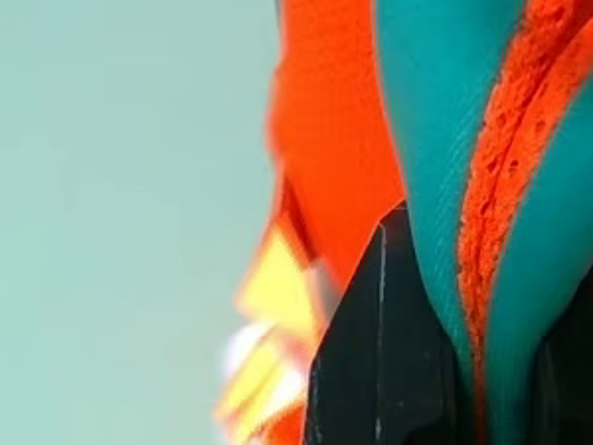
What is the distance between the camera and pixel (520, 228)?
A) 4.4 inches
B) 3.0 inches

B) 3.0 inches

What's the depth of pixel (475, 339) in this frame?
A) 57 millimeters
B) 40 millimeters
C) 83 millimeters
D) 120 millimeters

C) 83 millimeters

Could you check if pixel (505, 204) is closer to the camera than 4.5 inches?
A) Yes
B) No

A) Yes

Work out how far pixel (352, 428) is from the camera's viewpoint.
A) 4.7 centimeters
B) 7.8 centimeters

B) 7.8 centimeters

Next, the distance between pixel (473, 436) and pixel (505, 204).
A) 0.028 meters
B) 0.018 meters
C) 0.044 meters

A) 0.028 meters

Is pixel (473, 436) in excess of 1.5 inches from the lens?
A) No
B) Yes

B) Yes

